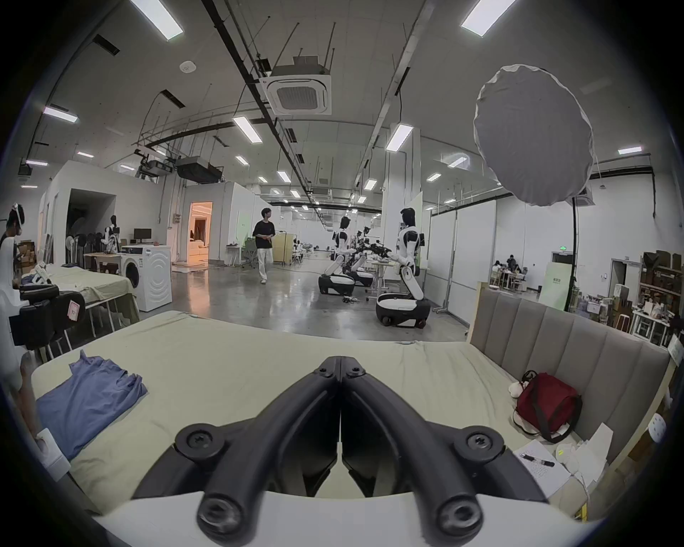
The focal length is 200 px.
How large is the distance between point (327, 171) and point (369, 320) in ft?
25.28

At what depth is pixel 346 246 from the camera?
151.83 inches

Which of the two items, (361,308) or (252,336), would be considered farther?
(361,308)

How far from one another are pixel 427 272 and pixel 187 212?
8.28 meters

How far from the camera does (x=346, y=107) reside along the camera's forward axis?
449.3 centimetres

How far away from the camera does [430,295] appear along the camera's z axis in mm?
3764

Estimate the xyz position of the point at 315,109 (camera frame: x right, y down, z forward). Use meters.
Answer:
(-0.444, -2.742, 2.620)

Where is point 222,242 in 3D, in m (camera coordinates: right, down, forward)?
(-4.192, -1.094, 6.268)

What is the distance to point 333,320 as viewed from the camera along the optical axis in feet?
8.65

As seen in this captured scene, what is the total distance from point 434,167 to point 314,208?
526.1cm

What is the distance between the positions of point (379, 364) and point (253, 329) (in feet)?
2.33

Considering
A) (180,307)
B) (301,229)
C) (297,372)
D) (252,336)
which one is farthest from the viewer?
(301,229)

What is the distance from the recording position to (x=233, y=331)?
38.22 inches

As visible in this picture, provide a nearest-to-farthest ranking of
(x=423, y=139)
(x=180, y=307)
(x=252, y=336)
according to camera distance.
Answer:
1. (x=252, y=336)
2. (x=180, y=307)
3. (x=423, y=139)

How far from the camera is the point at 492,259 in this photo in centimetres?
212.5

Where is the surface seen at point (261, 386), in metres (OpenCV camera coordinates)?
(-0.277, 0.389, 0.591)

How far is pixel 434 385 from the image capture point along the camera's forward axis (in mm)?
662

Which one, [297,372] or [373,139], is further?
[373,139]

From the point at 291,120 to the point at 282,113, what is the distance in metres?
3.48

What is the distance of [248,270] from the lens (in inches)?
238.77

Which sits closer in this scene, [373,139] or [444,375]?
[444,375]

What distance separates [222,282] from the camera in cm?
411.7

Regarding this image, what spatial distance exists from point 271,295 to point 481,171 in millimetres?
8993
